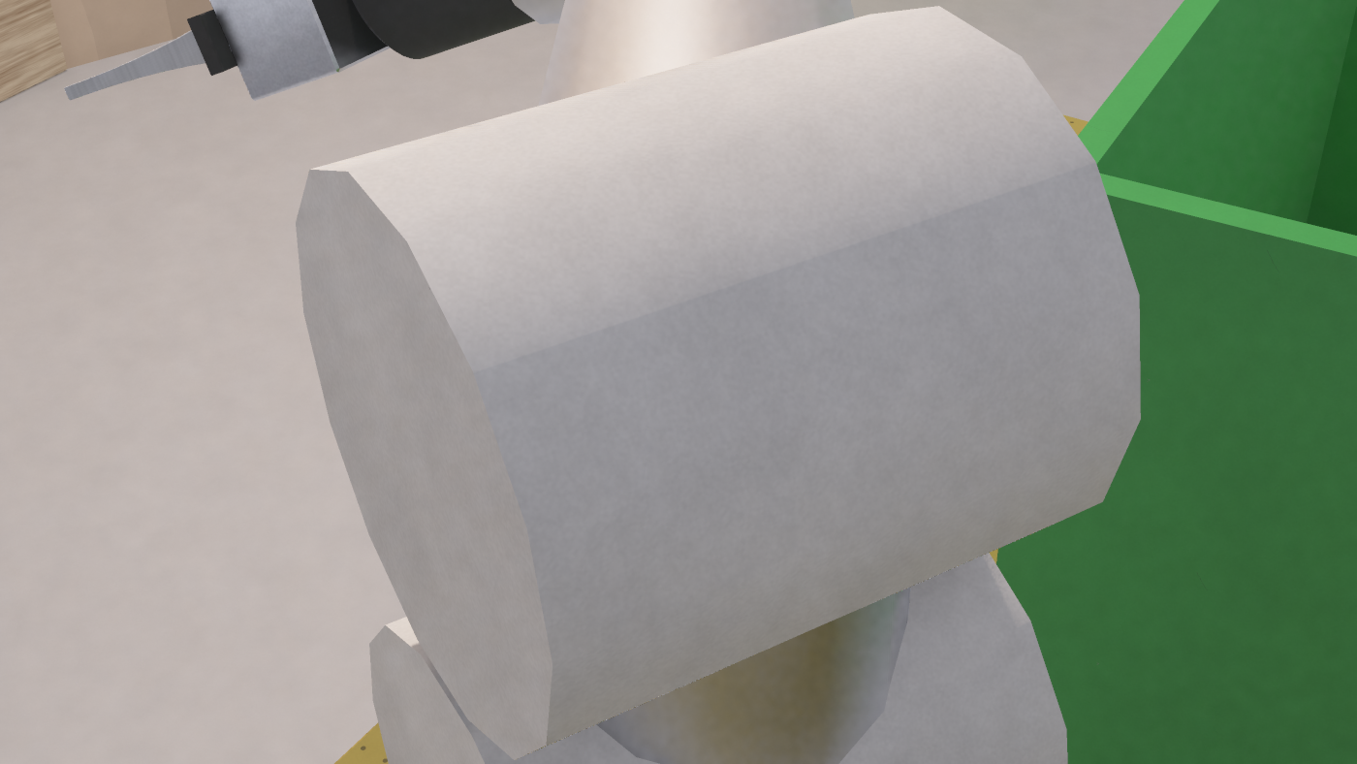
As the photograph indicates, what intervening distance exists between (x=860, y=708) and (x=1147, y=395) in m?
0.16

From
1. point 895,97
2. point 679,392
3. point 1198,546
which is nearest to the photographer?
point 679,392

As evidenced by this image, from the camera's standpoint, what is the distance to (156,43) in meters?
2.72

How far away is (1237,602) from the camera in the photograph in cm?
42.4

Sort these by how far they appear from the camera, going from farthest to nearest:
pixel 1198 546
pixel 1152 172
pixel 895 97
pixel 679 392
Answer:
pixel 1152 172 → pixel 1198 546 → pixel 895 97 → pixel 679 392

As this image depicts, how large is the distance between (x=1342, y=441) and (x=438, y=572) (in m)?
0.23

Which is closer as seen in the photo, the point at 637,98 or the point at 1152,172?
the point at 637,98

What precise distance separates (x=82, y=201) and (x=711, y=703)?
7.386 feet

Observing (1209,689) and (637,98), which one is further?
(1209,689)

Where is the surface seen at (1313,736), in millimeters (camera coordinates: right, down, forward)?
(159, 88, 434)

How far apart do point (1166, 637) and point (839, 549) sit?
237 millimetres

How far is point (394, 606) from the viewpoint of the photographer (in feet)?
5.59

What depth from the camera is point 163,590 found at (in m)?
1.73

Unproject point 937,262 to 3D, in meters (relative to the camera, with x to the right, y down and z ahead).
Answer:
(0.034, -0.016, 0.230)

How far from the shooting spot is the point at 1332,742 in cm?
43.2

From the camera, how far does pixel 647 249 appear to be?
0.717ft

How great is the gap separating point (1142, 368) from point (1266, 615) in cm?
7.2

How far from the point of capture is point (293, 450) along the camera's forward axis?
6.245 feet

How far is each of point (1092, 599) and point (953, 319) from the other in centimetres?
23.6

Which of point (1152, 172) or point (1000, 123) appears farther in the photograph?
point (1152, 172)

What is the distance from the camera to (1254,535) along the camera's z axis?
16.16 inches

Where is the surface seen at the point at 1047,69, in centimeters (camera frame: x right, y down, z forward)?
(55.1, -46.7, 259.9)

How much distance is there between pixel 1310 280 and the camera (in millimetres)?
368
